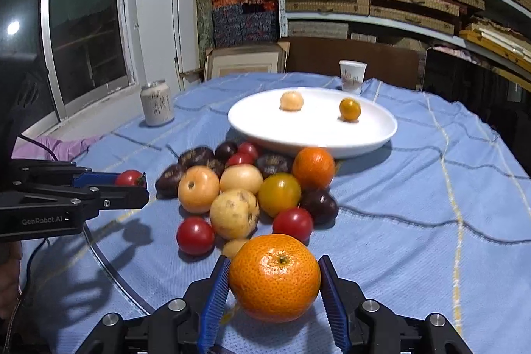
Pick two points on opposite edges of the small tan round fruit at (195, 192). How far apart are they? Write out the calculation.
Real size: about 4.4 cm
Endpoints: (185, 210), (210, 169)
Size in the image = sqrt((210 - 185)^2 + (210 - 169)^2) = 48 px
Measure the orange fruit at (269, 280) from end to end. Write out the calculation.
Real size: about 4.3 cm
Endpoints: (240, 304), (309, 250)
Size in the image = sqrt((309 - 240)^2 + (304 - 250)^2) = 88 px
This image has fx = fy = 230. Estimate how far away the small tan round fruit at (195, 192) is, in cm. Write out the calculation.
Depth = focal length * real size / size in the image = 230 * 4.4 / 48 = 21.1 cm
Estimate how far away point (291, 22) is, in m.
1.20
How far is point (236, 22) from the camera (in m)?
1.34
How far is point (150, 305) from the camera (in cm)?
13.8
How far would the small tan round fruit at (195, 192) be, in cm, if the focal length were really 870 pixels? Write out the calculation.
Depth = focal length * real size / size in the image = 870 * 4.4 / 48 = 79.8 cm
